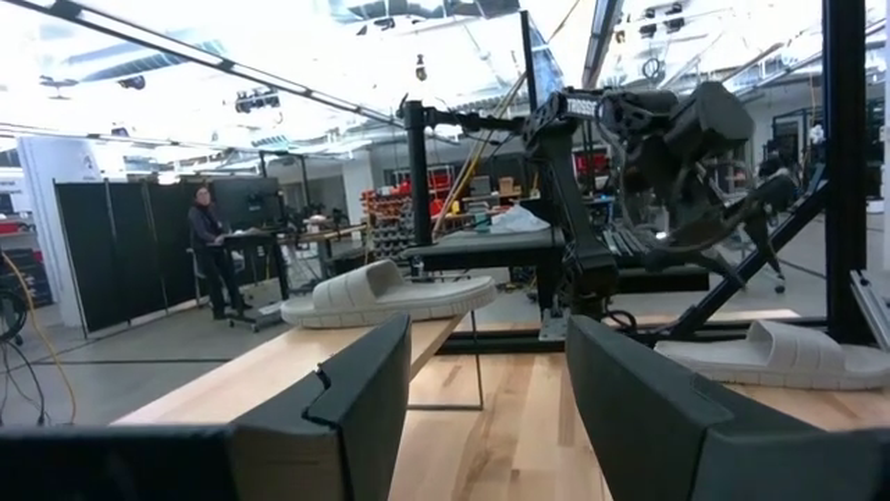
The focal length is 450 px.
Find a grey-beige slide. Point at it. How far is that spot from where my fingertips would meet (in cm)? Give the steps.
Where the fingertips would meet: pixel (490, 333), depth ≈ 11.0 cm
Grey-beige slide: pixel (786, 355), depth ≈ 62.5 cm
Forward = object depth - fingertip depth = 62.5 - 11.0 = 51.5 cm
Right of the fingertips ≈ 46.3 cm
Down from the fingertips ≈ 12.2 cm
Distance = √(forward² + right² + down²) = √(51.5² + 46.3² + 12.2²) = 70.3 cm
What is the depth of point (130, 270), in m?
4.546
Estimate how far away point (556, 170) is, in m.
0.745
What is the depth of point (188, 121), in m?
5.120
